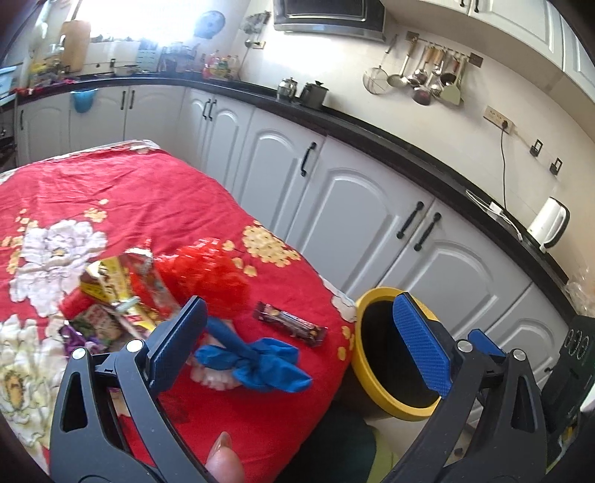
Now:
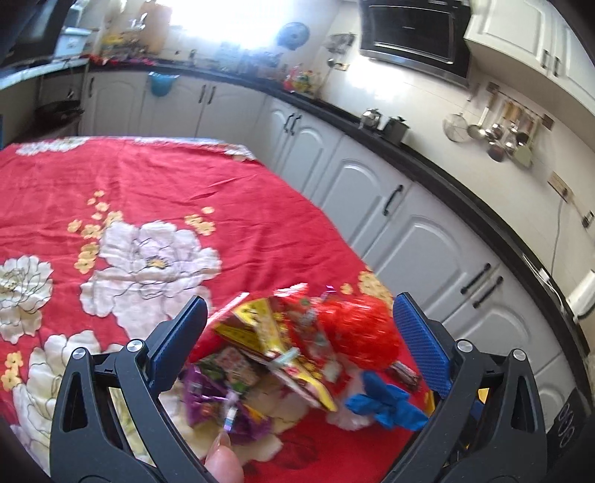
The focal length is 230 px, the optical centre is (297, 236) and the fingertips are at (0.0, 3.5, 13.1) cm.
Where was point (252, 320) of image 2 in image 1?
[98, 274]
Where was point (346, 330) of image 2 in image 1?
[177, 273]
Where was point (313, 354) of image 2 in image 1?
[158, 304]
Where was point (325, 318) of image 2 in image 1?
[159, 264]
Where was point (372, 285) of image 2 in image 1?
[258, 238]
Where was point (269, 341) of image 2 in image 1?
[117, 294]
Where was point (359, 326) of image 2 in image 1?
[186, 267]
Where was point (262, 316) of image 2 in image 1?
[112, 272]
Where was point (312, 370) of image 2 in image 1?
[155, 318]
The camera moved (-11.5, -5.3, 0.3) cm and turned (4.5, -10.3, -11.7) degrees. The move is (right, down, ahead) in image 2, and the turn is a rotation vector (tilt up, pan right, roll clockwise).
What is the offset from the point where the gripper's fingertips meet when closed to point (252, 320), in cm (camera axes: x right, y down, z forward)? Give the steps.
Same point in image 1: (98, 274)
Lens distortion: too large to triangulate
Depth ≈ 16.7 cm
Right of the camera ≈ -3.5 cm
Down from the camera ≈ 6.6 cm
From the fingertips = (right, down, depth) − fingertips = (-3.5, 6.6, 16.7) − (0.0, 3.5, 13.1) = (-3.5, 3.1, 3.6) cm
Would the fingertips close on that exact spot? no
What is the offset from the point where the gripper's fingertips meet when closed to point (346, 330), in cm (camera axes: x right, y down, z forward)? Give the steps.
Same point in image 1: (177, 273)
Lens distortion: too large to triangulate
Depth ≈ 18.2 cm
Right of the camera ≈ 4.2 cm
Down from the camera ≈ 8.1 cm
From the fingertips = (right, down, depth) − fingertips = (4.2, 8.1, 18.2) − (0.0, 3.5, 13.1) = (4.2, 4.6, 5.1) cm
Would the fingertips close on that exact spot? no
